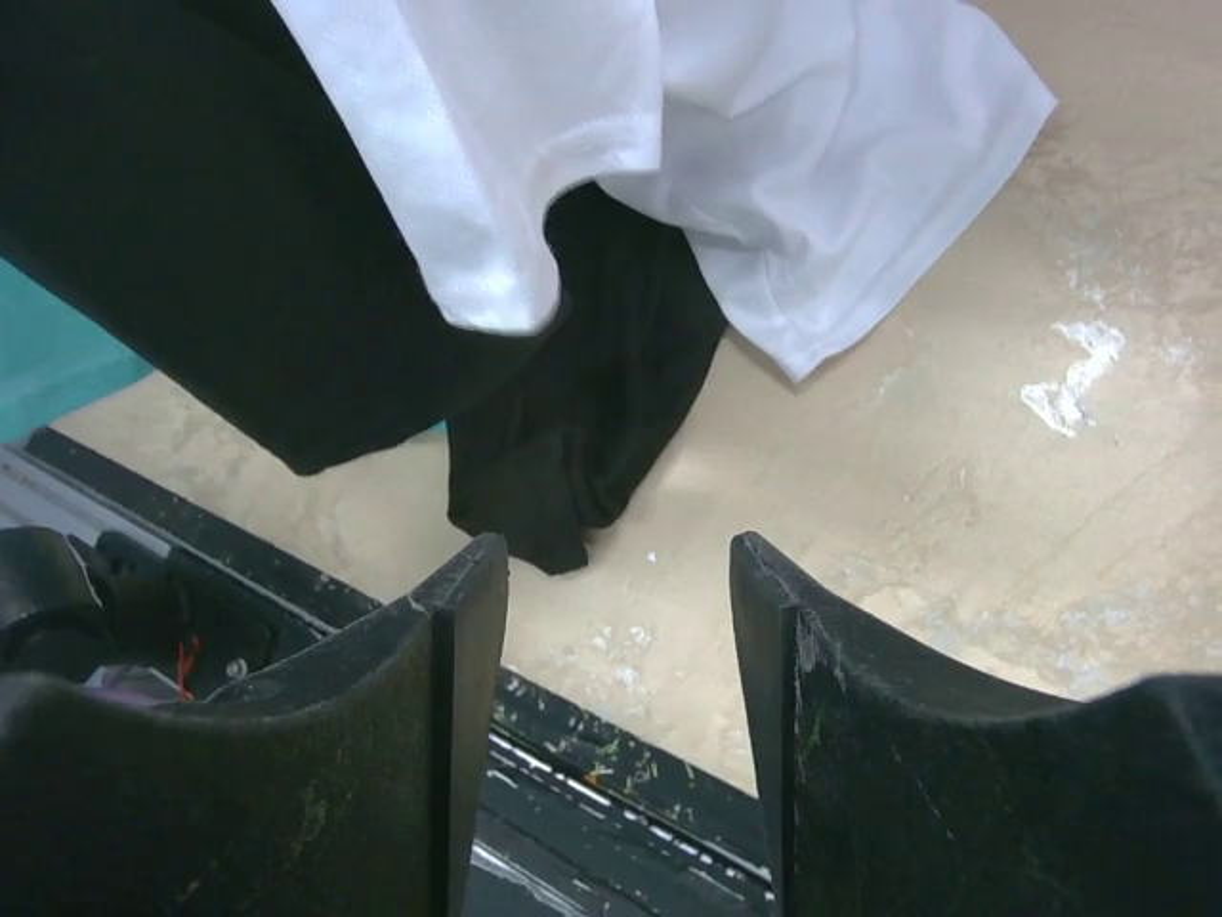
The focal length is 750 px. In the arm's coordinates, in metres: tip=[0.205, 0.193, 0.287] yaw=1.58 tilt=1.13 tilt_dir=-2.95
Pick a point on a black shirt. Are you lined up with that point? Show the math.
Black shirt: at (287, 249)
Where the gripper would land if lowered straight down: (804, 596)
Gap right in the picture ≈ -0.150 m
Gap up in the picture ≈ 0.119 m
Picture right, in the arm's axes = (cos(yaw), sin(yaw)) = (cos(1.58), sin(1.58)) = (-0.009, 1.000)
Picture up, in the arm's axes = (-sin(yaw), cos(yaw)) = (-1.000, -0.009)
Move = gap right × picture right + gap up × picture up = -0.150 × (-0.009, 1.000) + 0.119 × (-1.000, -0.009) = (-0.118, -0.151) m
Goal = tip + move = (0.205, 0.193) + (-0.118, -0.151) = (0.087, 0.042) m
Length of the move = √((-0.118)² + (-0.151)²) = 0.192 m
Lined up (within 0.02 m)? 0.192 ≥ 0.02, so no
